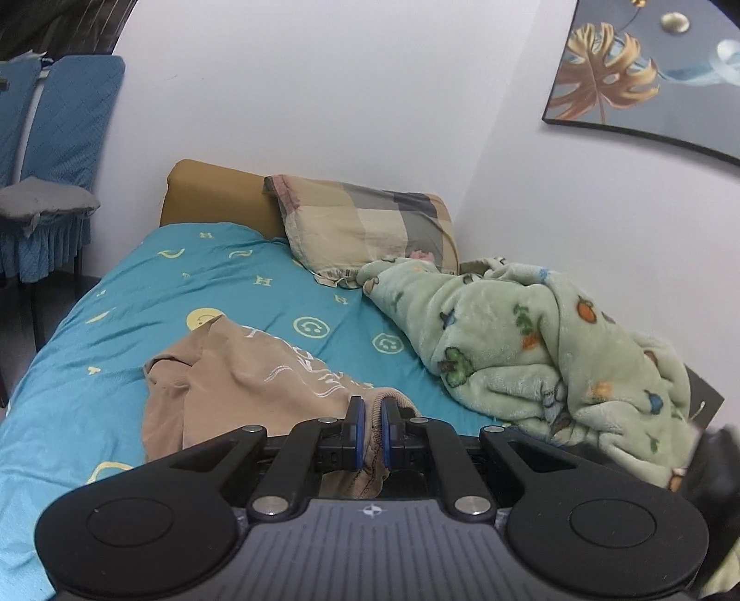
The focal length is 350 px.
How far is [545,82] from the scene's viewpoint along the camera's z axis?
0.99m

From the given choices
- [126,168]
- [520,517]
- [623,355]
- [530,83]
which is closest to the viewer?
[520,517]

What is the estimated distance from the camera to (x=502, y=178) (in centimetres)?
119.6

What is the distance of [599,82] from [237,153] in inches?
49.82

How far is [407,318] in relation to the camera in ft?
2.34

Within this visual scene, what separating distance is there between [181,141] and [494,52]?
1.31 metres

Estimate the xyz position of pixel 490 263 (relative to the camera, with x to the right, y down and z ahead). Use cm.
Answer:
(37.8, -18.6, 105.6)

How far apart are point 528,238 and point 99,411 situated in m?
1.20

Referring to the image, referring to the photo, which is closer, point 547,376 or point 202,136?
point 547,376

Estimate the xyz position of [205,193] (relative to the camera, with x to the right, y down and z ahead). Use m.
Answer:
(-0.520, -0.396, 0.925)

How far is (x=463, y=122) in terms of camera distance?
4.005ft

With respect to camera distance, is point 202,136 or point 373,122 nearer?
point 202,136

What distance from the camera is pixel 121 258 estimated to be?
1026 millimetres

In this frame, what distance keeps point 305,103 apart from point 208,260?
2.314 ft

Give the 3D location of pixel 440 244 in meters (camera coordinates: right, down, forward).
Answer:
(0.239, -0.272, 1.191)

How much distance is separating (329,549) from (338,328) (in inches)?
25.25

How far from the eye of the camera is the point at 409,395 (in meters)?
0.59

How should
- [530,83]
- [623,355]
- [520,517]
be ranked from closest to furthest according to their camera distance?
[520,517] → [623,355] → [530,83]

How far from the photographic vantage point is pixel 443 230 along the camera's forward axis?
1.21 meters

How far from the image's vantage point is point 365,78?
3.362 ft

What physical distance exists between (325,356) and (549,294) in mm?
425

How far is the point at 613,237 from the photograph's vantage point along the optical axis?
77.4 centimetres

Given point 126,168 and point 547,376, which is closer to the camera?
point 547,376
